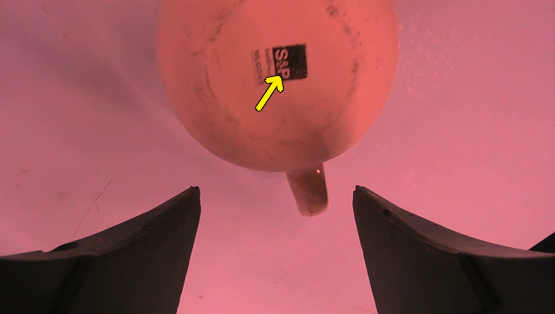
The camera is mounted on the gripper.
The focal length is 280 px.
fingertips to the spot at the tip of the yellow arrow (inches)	3
